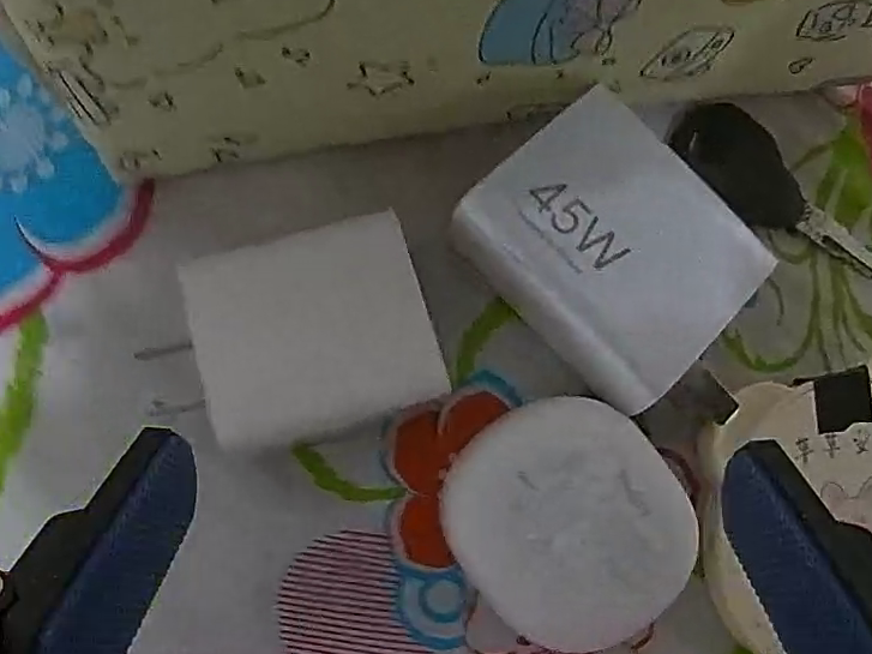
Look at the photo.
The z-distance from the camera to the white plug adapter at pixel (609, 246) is 14.4 cm.
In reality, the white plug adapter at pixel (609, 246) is 5.6 cm wide.
